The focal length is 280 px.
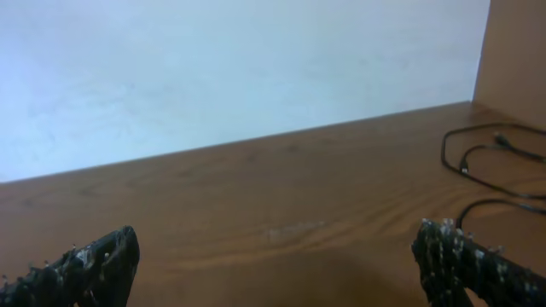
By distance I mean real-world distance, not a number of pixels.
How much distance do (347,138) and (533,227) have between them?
1.053 feet

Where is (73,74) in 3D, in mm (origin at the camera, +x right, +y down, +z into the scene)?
(-385, -152, 537)

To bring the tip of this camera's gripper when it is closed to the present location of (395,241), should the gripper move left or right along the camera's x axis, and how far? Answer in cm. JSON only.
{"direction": "right", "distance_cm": 15.4}

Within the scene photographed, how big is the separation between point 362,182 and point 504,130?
12.77 inches

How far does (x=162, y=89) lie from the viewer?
570mm

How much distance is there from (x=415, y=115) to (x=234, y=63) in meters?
0.428

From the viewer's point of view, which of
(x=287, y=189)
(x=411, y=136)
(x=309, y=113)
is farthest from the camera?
(x=309, y=113)

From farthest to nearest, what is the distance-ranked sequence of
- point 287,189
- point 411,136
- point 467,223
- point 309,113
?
1. point 309,113
2. point 411,136
3. point 287,189
4. point 467,223

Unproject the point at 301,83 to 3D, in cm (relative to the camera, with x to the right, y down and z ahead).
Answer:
(6.8, -14.8, 60.0)

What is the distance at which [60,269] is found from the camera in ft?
0.215

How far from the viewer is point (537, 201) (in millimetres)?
360

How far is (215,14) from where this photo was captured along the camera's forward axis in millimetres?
521

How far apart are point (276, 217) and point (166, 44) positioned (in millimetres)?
391

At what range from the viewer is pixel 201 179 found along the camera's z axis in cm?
52.4

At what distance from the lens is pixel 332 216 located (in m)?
0.391

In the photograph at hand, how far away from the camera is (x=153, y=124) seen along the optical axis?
23.68 inches

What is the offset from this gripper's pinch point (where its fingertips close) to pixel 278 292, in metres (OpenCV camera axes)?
(0.009, 0.118, 0.206)

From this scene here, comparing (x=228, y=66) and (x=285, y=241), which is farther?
(x=228, y=66)

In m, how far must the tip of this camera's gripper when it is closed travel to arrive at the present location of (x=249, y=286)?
0.248

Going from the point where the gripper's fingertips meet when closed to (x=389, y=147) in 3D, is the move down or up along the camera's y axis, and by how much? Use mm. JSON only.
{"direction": "up", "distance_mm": 43}

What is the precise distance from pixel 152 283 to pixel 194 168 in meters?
0.263

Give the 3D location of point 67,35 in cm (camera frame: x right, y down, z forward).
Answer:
(-37.4, -21.6, 50.6)

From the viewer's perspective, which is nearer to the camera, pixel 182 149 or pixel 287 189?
pixel 287 189

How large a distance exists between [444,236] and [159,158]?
62.7 cm

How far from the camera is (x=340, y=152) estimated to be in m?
0.542

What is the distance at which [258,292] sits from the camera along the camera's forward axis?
0.997ft
